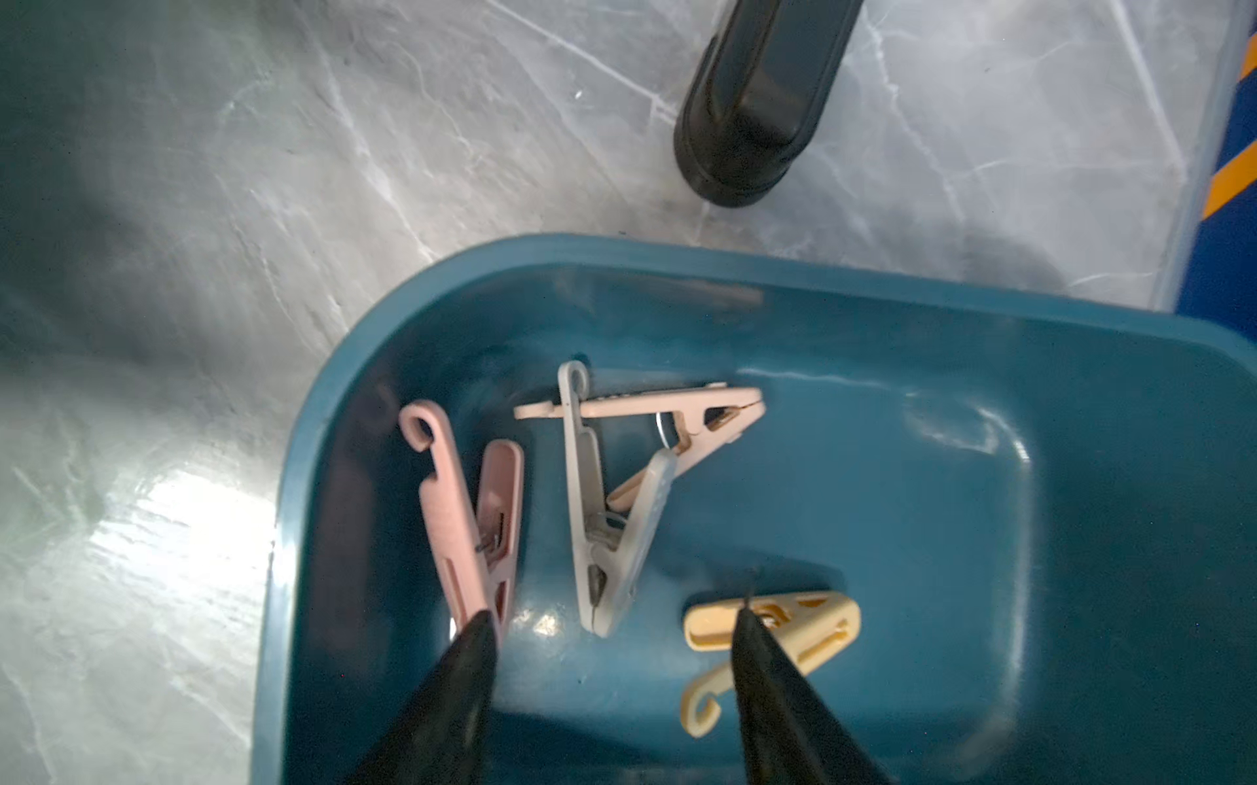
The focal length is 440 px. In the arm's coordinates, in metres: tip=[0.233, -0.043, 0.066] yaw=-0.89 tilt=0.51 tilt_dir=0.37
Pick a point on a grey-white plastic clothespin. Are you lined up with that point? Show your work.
Grey-white plastic clothespin: pixel (638, 534)
Spot straight below the gripper: (597, 568)
Error right in the image: about 0.011 m
Error up in the image: about 0.010 m
Image right, in the arm's axes = (cos(yaw), sin(yaw)) = (cos(-0.89), sin(-0.89)) = (0.629, -0.777)
Image up, in the arm's axes = (-sin(yaw), cos(yaw)) = (0.777, 0.629)
Move = error right * image right + error up * image up = 0.011 * (0.629, -0.777) + 0.010 * (0.777, 0.629) = (0.015, -0.002) m
New position = tip + move = (0.233, -0.043) + (0.015, -0.002) = (0.248, -0.045) m
Distance to move = sqrt(0.015^2 + (-0.002)^2) = 0.015 m
Lined up (within 0.02 m)? 0.015 < 0.02, so yes
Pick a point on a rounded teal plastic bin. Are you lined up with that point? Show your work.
Rounded teal plastic bin: pixel (680, 261)
Spot straight below the gripper: (597, 568)
Error right in the image: about 0.010 m
Error up in the image: about 0.073 m
Image right, in the arm's axes = (cos(yaw), sin(yaw)) = (cos(-0.89), sin(-0.89)) = (0.629, -0.777)
Image up, in the arm's axes = (-sin(yaw), cos(yaw)) = (0.777, 0.629)
Move = error right * image right + error up * image up = 0.010 * (0.629, -0.777) + 0.073 * (0.777, 0.629) = (0.063, 0.038) m
New position = tip + move = (0.233, -0.043) + (0.063, 0.038) = (0.296, -0.005) m
Distance to move = sqrt(0.063^2 + 0.038^2) = 0.074 m
Lined up (within 0.02 m)? 0.074 >= 0.02, so no
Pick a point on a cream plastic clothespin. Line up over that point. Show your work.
Cream plastic clothespin: pixel (680, 414)
Spot straight below the gripper: (597, 568)
Error right in the image: about 0.028 m
Error up in the image: about 0.042 m
Image right, in the arm's axes = (cos(yaw), sin(yaw)) = (cos(-0.89), sin(-0.89)) = (0.629, -0.777)
Image up, in the arm's axes = (-sin(yaw), cos(yaw)) = (0.777, 0.629)
Move = error right * image right + error up * image up = 0.028 * (0.629, -0.777) + 0.042 * (0.777, 0.629) = (0.050, 0.005) m
New position = tip + move = (0.233, -0.043) + (0.050, 0.005) = (0.283, -0.038) m
Distance to move = sqrt(0.050^2 + 0.005^2) = 0.050 m
Lined up before the move (within 0.02 m)? 0.050 >= 0.02, so no
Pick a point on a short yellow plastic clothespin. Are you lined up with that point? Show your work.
Short yellow plastic clothespin: pixel (802, 632)
Spot straight below the gripper: (597, 568)
Error right in the image: about 0.064 m
Error up in the image: about -0.021 m
Image right, in the arm's axes = (cos(yaw), sin(yaw)) = (cos(-0.89), sin(-0.89)) = (0.629, -0.777)
Image up, in the arm's axes = (-sin(yaw), cos(yaw)) = (0.777, 0.629)
Move = error right * image right + error up * image up = 0.064 * (0.629, -0.777) + (-0.021) * (0.777, 0.629) = (0.024, -0.063) m
New position = tip + move = (0.233, -0.043) + (0.024, -0.063) = (0.257, -0.106) m
Distance to move = sqrt(0.024^2 + (-0.063)^2) = 0.067 m
Lined up (within 0.02 m)? 0.067 >= 0.02, so no
